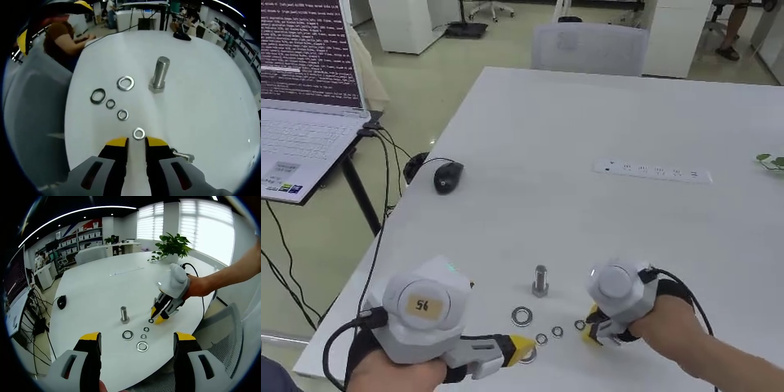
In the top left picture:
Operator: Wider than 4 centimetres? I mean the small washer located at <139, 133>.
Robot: nope
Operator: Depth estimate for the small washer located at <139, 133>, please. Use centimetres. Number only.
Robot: 12.8
